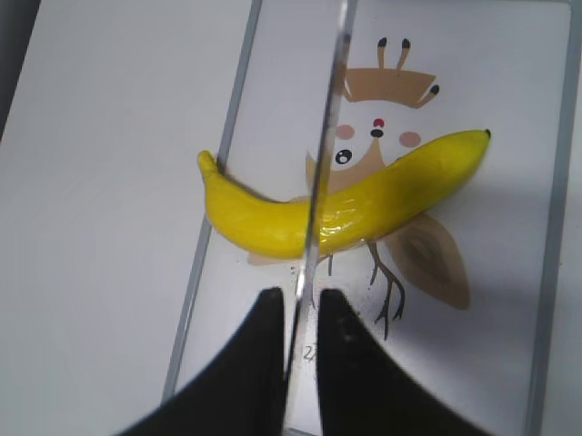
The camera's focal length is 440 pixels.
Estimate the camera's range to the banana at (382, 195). Roughly 25.3 centimeters from the viewpoint.
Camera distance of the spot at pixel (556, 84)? It's about 27.4 centimeters away.
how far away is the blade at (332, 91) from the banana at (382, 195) The distance is about 9.5 centimeters.
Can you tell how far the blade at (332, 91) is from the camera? Looks like 30.9 centimeters.
